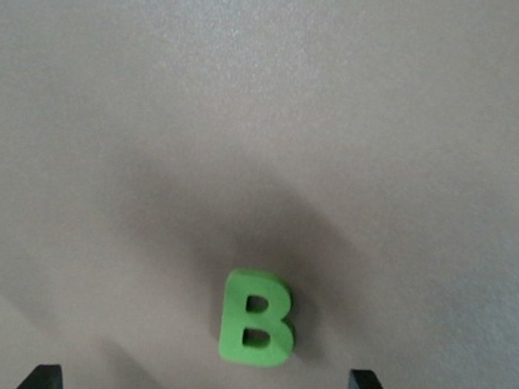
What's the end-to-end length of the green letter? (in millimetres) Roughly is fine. I'd guess 33 millimetres.
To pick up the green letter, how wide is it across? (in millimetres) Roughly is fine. Approximately 22 millimetres.
